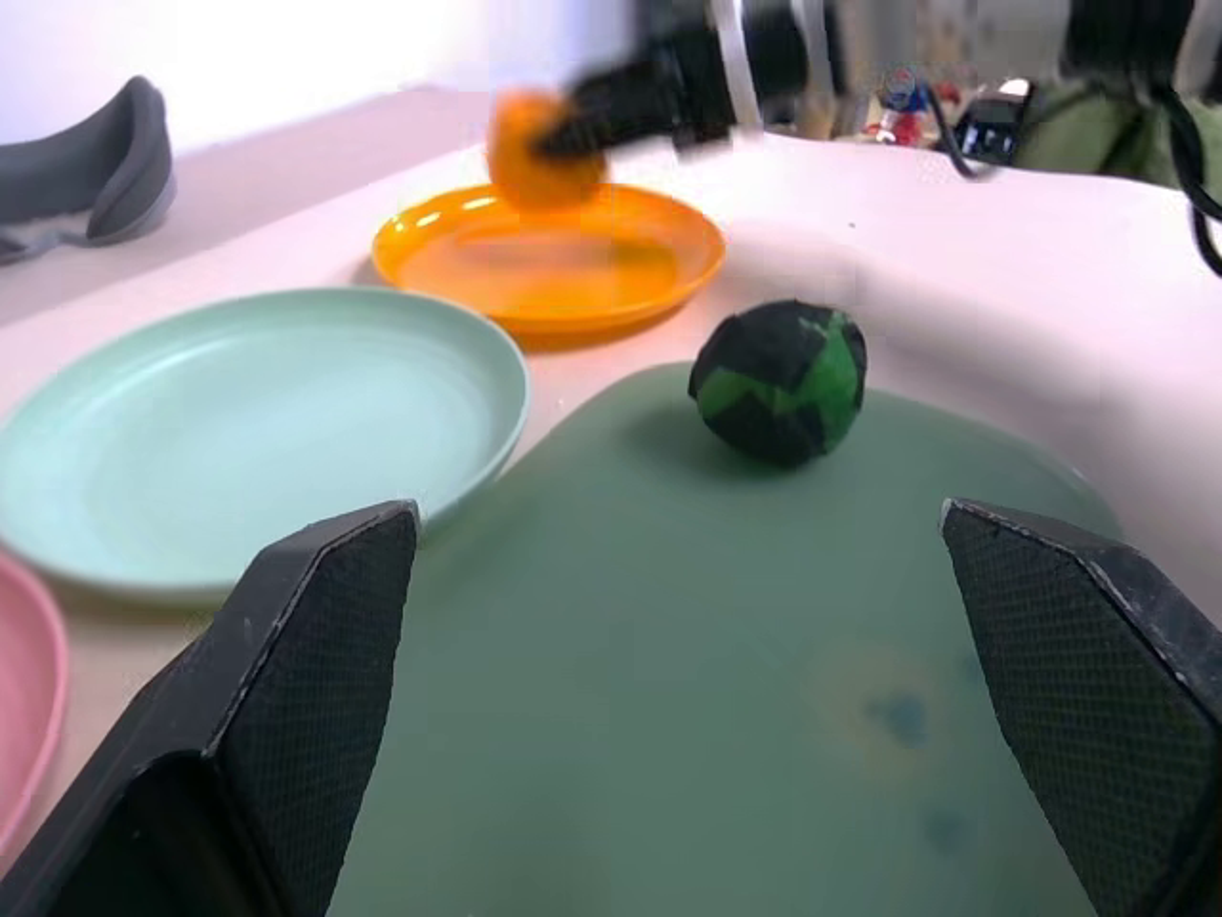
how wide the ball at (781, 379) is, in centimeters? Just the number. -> 5.9
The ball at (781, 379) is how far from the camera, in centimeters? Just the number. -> 25.5
